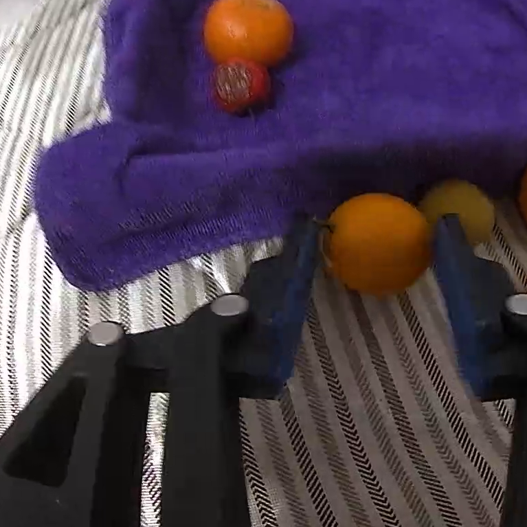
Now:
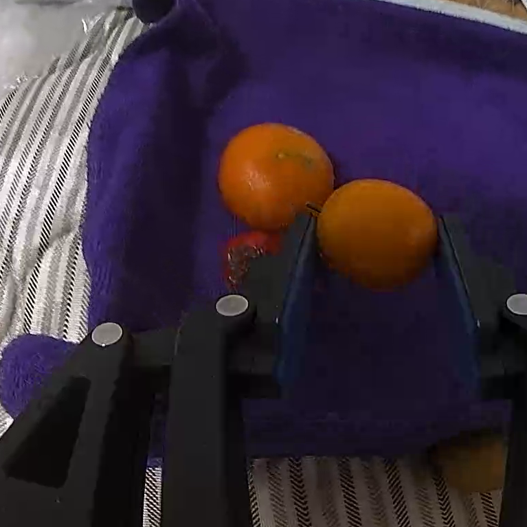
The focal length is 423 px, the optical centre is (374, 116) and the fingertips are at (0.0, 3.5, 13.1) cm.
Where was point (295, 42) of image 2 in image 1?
out of view
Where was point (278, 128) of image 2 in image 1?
out of view
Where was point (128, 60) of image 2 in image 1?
out of view
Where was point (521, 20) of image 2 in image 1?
out of view
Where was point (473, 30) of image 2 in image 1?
out of view
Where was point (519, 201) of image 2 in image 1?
[463, 43]
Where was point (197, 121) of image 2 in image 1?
[184, 20]
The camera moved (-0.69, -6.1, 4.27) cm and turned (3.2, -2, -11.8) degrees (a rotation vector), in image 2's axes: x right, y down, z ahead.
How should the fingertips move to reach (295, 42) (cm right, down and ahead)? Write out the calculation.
In image 1: out of view, so can't triangulate
Estimated depth ≈ 22.2 cm
Right of the camera ≈ -4.3 cm
Down from the camera ≈ -4.0 cm
From the fingertips = (right, down, depth) − fingertips = (-4.3, -4.0, 22.2) − (0.0, 3.5, 13.1) = (-4.3, -7.5, 9.1) cm
Would closing now pinch that exact spot? no
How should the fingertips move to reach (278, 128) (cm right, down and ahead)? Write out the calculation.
In image 1: out of view, so can't triangulate
Estimated depth ≈ 14.8 cm
Right of the camera = (x − centre x) × depth ÷ focal length = (278 − 374) × 14.8 ÷ 423 = -3.4 cm
Down from the camera = (y − centre y) × depth ÷ focal length = (128 − 116) × 14.8 ÷ 423 = 0.4 cm
From the fingertips = (right, down, depth) − fingertips = (-3.4, 0.4, 14.8) − (0.0, 3.5, 13.1) = (-3.4, -3.1, 1.7) cm
Would closing now pinch that exact spot? no
